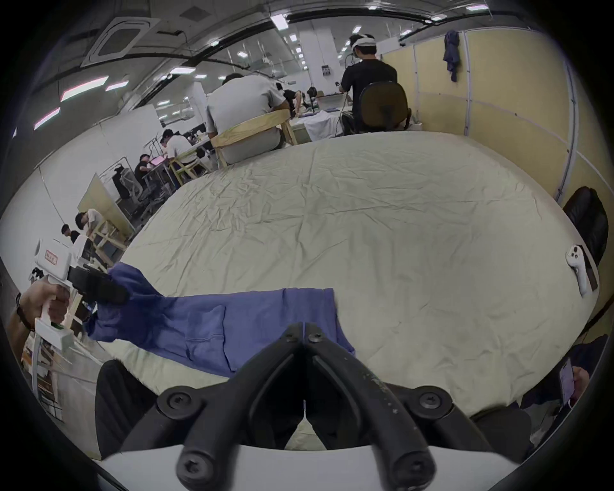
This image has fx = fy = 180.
Where in the image do you see any shirt, and how far from the camera (in millimeters)?

column 199, row 325, 263 mm

Report the depth value at the wooden chair @ column 252, row 129. No need to be exact.

850 mm.

